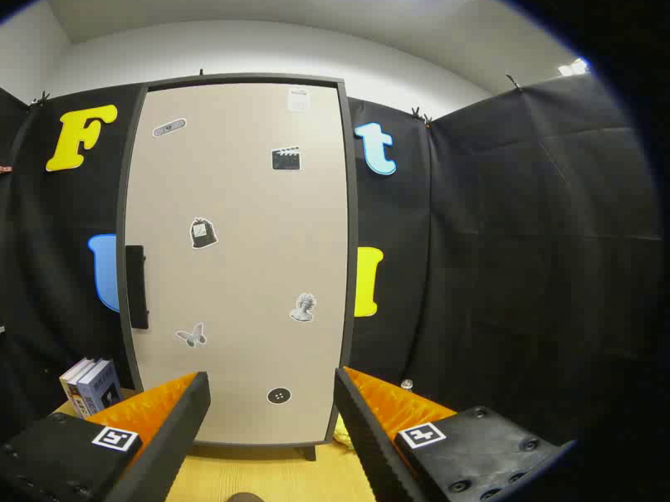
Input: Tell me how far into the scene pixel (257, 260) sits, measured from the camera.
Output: 34.5 cm
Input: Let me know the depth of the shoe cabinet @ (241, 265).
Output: 33.9 cm
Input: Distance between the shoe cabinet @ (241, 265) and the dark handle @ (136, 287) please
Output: 15.3 cm
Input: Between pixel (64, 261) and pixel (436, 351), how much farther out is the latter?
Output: 36.2 cm
